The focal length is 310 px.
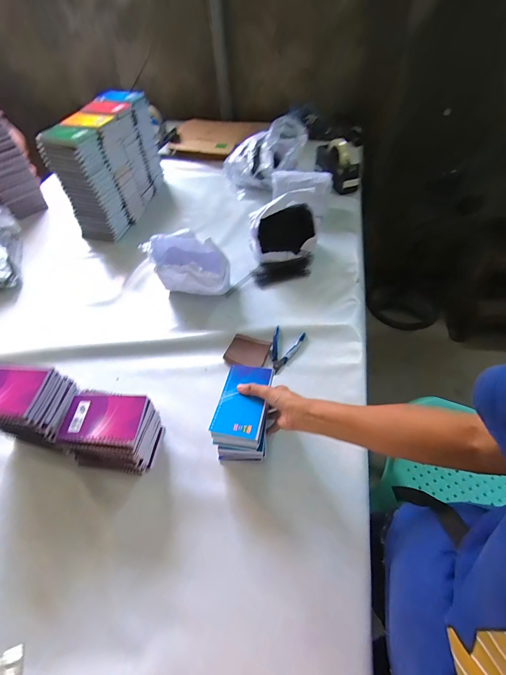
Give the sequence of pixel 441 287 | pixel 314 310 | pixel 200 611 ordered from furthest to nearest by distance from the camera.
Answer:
pixel 441 287 → pixel 314 310 → pixel 200 611

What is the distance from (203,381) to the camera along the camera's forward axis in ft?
2.25

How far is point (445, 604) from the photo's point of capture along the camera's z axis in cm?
31.0

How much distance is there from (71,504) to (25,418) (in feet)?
0.62

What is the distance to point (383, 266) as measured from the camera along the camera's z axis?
1.74m

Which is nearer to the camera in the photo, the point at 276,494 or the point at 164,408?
the point at 276,494

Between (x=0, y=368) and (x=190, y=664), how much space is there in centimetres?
51.1

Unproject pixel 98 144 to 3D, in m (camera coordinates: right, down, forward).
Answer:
(-0.445, -0.559, 0.893)

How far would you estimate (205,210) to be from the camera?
1.10 m

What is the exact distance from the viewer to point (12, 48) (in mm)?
1590

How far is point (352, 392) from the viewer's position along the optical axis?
647mm

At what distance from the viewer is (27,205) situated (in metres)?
1.14

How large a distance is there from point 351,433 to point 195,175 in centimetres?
127.6

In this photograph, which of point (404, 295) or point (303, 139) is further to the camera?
point (404, 295)

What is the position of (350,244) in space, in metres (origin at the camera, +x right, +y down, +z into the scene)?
(0.303, -0.290, 0.959)

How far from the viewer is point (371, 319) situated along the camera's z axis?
6.179 ft

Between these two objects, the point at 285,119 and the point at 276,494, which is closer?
the point at 276,494

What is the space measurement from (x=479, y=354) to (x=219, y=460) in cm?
183.6

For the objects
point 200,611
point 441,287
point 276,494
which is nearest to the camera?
point 200,611

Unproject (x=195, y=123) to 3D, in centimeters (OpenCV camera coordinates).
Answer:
(-25.5, -95.3, 138.0)

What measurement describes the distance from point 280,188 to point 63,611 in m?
1.06

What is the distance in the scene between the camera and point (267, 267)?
880mm

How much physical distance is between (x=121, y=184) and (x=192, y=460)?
35.35 inches
